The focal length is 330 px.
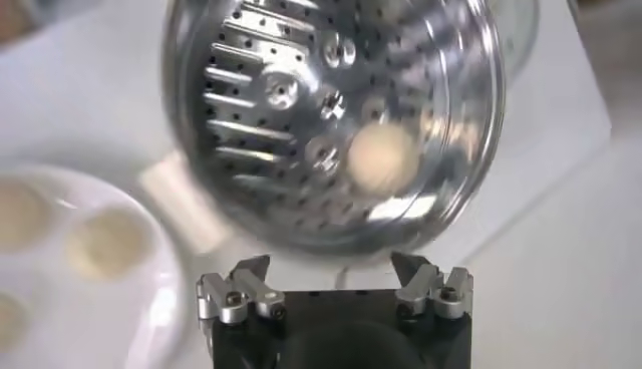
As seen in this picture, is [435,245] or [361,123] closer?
[361,123]

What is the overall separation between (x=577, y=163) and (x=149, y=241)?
75.9 centimetres

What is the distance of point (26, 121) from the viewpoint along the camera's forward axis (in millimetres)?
388

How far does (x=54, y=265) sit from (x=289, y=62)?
375 mm

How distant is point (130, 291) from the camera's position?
424 millimetres

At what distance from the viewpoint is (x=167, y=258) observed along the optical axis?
0.418 m

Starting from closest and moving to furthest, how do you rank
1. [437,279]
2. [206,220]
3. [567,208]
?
1. [437,279]
2. [206,220]
3. [567,208]

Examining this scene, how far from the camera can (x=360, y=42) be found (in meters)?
0.343

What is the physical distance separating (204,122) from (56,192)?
0.756 ft

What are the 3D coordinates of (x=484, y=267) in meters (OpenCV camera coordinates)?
(0.285, 0.136, 0.583)

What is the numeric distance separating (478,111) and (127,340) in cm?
50.1

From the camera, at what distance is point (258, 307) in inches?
5.72

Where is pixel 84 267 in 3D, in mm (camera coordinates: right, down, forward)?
(-298, 96, 409)

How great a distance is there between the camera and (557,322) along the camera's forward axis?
650mm

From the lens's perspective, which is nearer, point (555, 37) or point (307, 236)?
point (307, 236)

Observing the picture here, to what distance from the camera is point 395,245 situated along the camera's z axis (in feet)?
0.972

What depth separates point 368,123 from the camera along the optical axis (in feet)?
1.151

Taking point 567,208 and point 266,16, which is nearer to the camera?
point 266,16

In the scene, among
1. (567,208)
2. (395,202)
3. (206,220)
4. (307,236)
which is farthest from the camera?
(567,208)

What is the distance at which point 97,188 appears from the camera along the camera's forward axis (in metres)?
0.390

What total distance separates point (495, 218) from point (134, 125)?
589 millimetres

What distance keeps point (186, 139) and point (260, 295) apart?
6.48 inches

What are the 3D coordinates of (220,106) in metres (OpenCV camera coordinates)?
(-0.096, -0.078, 0.307)
